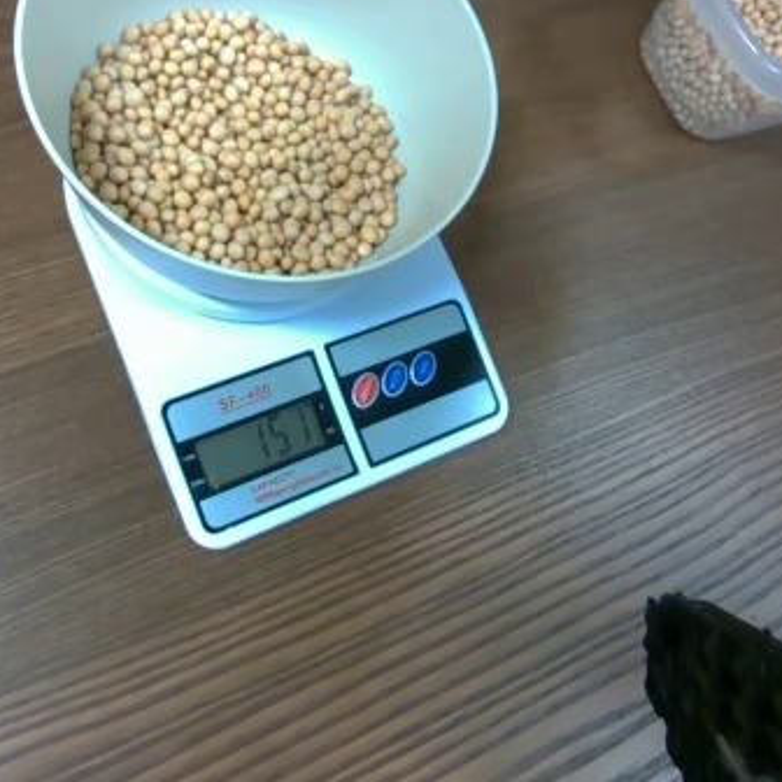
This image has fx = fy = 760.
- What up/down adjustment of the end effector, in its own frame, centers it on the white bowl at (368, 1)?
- The gripper should go 2.8 inches up.
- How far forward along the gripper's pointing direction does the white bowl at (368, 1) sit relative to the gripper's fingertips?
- About 10.9 inches.
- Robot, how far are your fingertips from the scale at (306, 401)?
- Approximately 8.7 inches.
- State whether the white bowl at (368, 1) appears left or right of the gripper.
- Right, judging by the image.
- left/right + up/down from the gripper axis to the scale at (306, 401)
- Go 0.2 inches left and 3.2 inches down.
